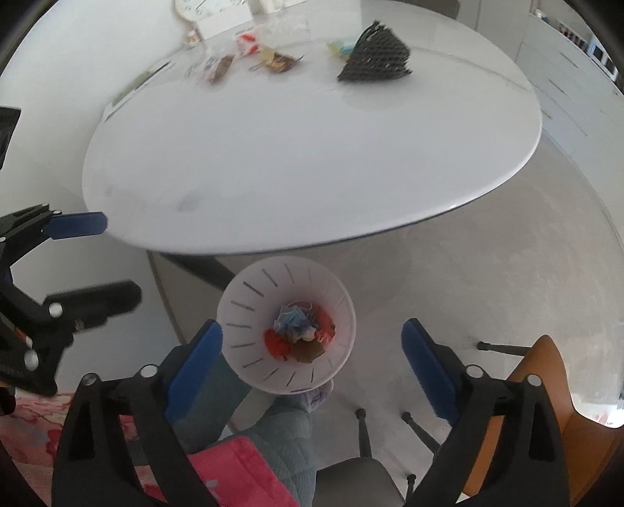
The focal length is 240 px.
Question: How far back from the lens is the surface at (x=406, y=148)?
a: 0.220 metres
b: 0.468 metres
c: 0.103 metres
Answer: a: 0.220 metres

Question: distance from the surface at (x=364, y=296) to the surface at (x=474, y=156)?
a: 1.282 metres
b: 2.182 metres
c: 0.753 metres
Answer: c: 0.753 metres

Question: What's the camera's distance to the surface at (x=364, y=296)?
a: 0.911 metres
b: 1.898 metres
Answer: a: 0.911 metres

